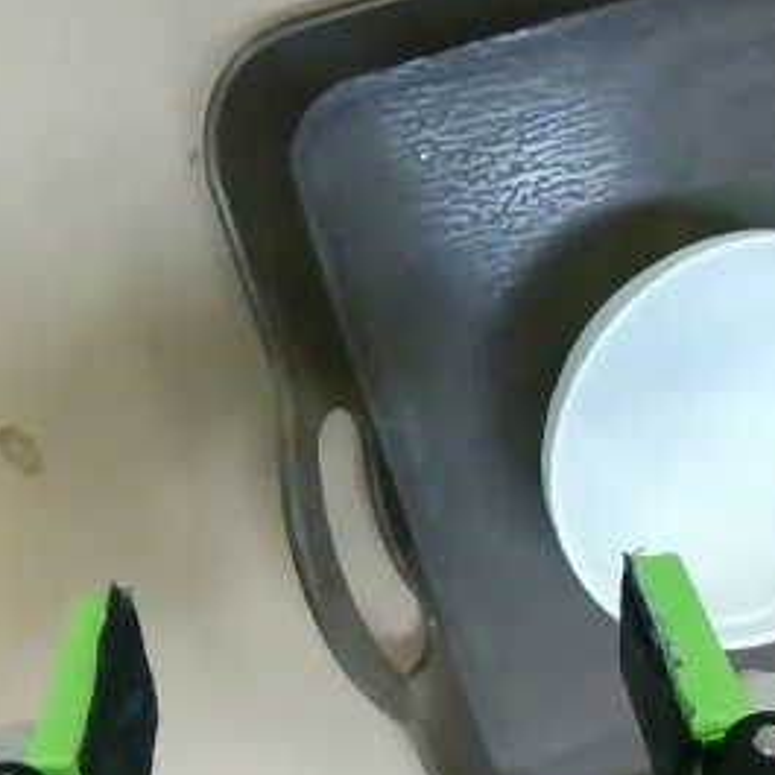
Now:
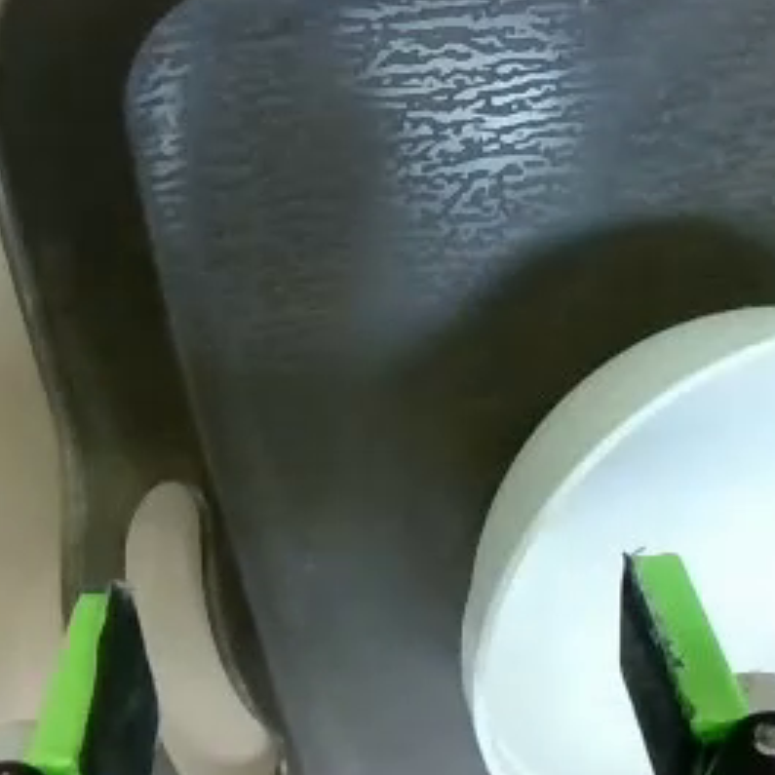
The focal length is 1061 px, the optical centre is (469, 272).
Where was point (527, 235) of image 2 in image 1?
[562, 219]
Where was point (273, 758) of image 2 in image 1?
[425, 619]
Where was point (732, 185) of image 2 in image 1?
[697, 172]
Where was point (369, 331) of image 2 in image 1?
[464, 297]
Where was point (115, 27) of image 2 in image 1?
[280, 115]
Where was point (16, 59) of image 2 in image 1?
[225, 140]
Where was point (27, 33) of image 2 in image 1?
[230, 123]
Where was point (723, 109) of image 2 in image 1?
[683, 121]
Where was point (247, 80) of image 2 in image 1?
[366, 140]
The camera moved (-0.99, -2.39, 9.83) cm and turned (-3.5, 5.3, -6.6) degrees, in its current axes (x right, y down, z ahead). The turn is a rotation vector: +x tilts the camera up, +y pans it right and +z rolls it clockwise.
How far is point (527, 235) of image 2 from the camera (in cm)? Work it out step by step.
Match in image 1: (562, 219)
Lens distortion: small
Corrected for the turn = (562, 219) rotated by (3.5, -5.3, 6.6) degrees = (473, 160)
Disparity in y = 160 − 235 = -75 px
Pixels from centre = 160 − 272 = -112 px
Depth = (focal length × move down − pixels from centre × move ahead) ÷ disparity = (1061 × (-2.39) − (-112) × 9.83) ÷ (-75) = (-2535.79 − (-1100.96)) ÷ (-75) = -1434.83 ÷ (-75) = 19.1 cm
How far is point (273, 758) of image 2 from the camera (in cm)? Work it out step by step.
Match in image 1: (425, 619)
Lens distortion: too large to triangulate
Depth by eye ≈ 21.8 cm
